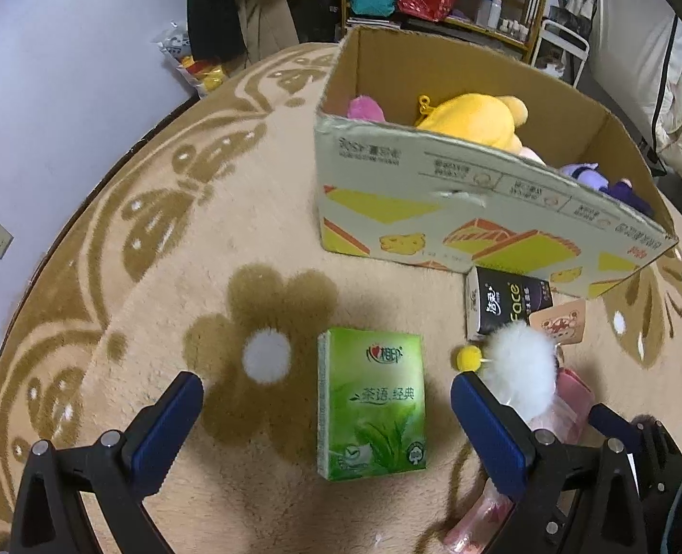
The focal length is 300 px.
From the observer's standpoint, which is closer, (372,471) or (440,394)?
(372,471)

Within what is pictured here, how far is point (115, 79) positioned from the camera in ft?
1.989

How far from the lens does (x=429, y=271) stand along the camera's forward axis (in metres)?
0.199

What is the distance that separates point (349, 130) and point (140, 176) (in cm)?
27.3

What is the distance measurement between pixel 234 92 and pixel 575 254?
1.447ft

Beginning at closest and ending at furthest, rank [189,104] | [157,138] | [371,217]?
[371,217], [157,138], [189,104]

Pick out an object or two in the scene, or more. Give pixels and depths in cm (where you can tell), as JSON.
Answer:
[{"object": "yellow plush", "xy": [471, 118], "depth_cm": 17.4}, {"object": "black tissue pack", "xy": [504, 302], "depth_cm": 16.6}, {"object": "wall", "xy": [44, 120]}, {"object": "green tissue pack", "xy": [372, 403], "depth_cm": 12.7}, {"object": "patterned carpet", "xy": [188, 264], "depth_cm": 19.5}, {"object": "cardboard box", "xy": [466, 202], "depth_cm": 13.0}]

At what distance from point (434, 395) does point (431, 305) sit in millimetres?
59

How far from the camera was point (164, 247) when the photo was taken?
0.202m

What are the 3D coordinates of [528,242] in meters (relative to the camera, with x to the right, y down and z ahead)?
(0.110, -0.021, 0.148)

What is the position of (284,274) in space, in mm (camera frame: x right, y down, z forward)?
(-38, -2, 195)

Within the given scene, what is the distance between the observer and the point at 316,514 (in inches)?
4.88

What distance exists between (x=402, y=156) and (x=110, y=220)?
28.1cm

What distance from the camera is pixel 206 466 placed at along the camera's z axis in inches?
5.16

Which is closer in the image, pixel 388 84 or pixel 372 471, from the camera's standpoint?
pixel 372 471

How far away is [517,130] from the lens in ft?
0.704

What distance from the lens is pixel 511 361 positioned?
133mm

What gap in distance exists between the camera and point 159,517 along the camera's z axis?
0.110 metres
